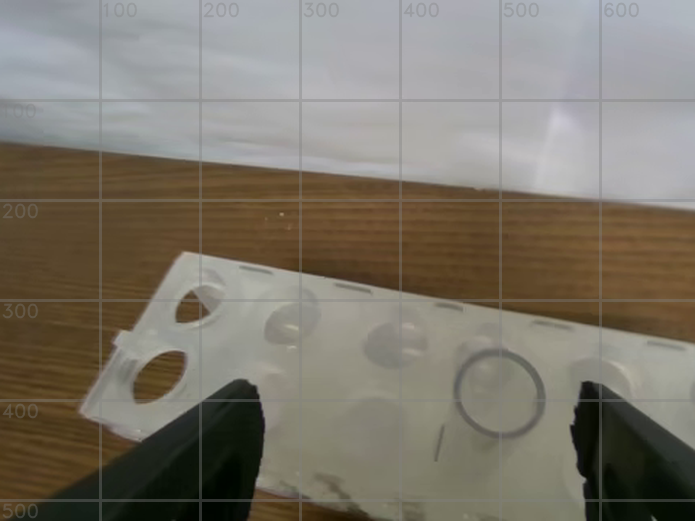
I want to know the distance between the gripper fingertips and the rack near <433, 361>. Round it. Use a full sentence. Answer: The gap between the jaw tips and the rack near <433, 361> is about 3 centimetres.
